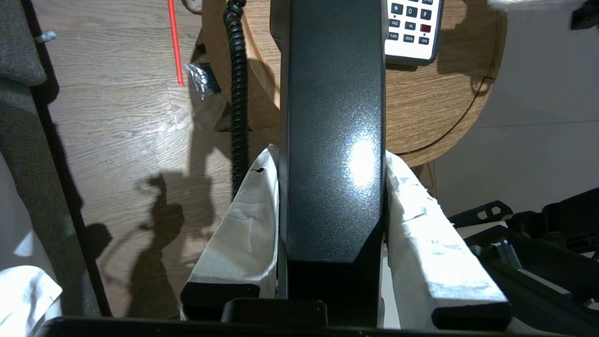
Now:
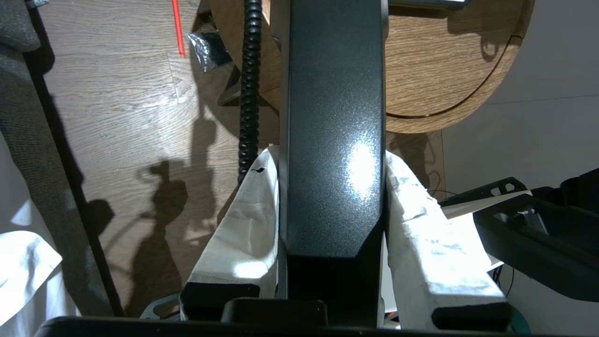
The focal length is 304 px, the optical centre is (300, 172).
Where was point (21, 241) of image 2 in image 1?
[24, 276]
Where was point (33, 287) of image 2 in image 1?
[34, 319]
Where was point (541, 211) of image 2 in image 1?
[513, 242]
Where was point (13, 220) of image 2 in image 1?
[15, 251]
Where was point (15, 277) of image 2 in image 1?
[18, 310]
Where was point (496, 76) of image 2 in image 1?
[471, 114]
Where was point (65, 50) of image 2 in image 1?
[70, 81]
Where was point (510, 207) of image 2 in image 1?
[484, 239]
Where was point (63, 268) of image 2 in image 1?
[61, 295]
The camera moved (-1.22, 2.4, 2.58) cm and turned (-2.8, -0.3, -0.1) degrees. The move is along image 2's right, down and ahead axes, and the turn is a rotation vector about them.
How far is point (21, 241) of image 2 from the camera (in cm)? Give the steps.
Match in image 1: (24, 276)
Lens distortion: small
With the camera's turn undone = (24, 276) rotated by (2.8, 0.3, 0.1) degrees = (31, 259)
Disparity in y = 259 - 241 = 18 px
Pixels from centre = 259 - 172 = 87 px
Depth = (focal length * move down - pixels from centre * move ahead) / disparity = (304 * 2.4 - 87 * 2.58) / 18 = (729.6 - 224.46) / 18 = 505.14 / 18 = 28.1 cm
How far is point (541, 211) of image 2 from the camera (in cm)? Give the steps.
Match in image 1: (513, 242)
Lens distortion: small
With the camera's turn undone = (513, 242) rotated by (2.8, 0.3, 0.1) degrees = (513, 227)
Disparity in x = 513 - 541 = -28 px
Pixels from centre = 513 - 300 = 213 px
Depth = (focal length * move right - pixels from centre * move ahead) / disparity = (304 * (-1.22) - 213 * 2.58) / (-28) = (-370.88 - 549.54) / (-28) = -920.42 / (-28) = 32.9 cm
